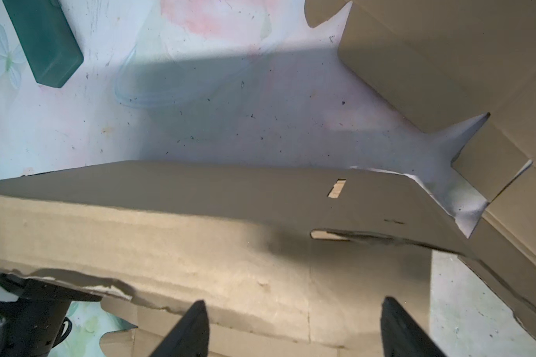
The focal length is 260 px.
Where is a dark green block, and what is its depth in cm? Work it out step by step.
Location: (54, 56)
Edges: (13, 26), (60, 6)
Span in the image = √((60 − 13)² + (26 − 6)²) = 51 px
True span ≈ 7.2 cm
Depth = focal length × true span / span in the image = 260 × 7.2 / 51 = 36.7 cm
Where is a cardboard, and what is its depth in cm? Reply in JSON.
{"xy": [161, 234], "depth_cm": 13.3}
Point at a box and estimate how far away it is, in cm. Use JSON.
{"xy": [504, 18], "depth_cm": 22.1}
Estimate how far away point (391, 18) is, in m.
0.25
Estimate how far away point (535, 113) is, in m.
0.22
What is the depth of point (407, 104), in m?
0.24
